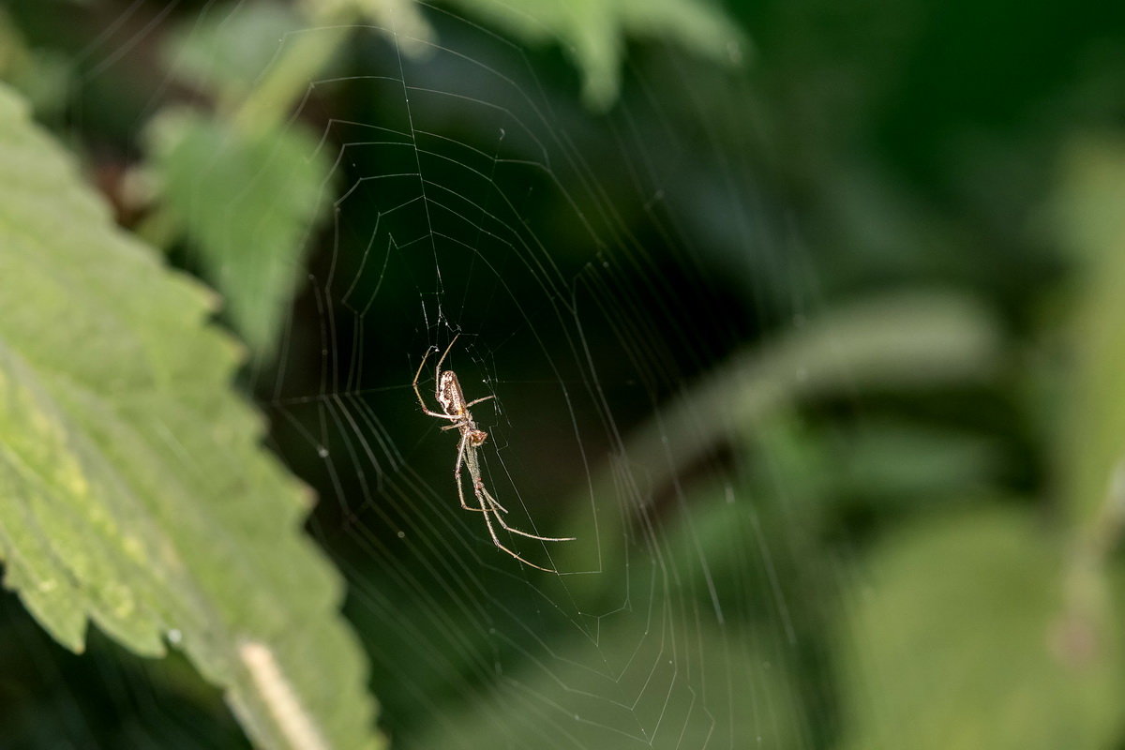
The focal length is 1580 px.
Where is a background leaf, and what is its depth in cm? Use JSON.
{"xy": [244, 209], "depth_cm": 21.3}
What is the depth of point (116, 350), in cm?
16.4
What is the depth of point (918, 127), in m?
0.29
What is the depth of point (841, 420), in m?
0.28
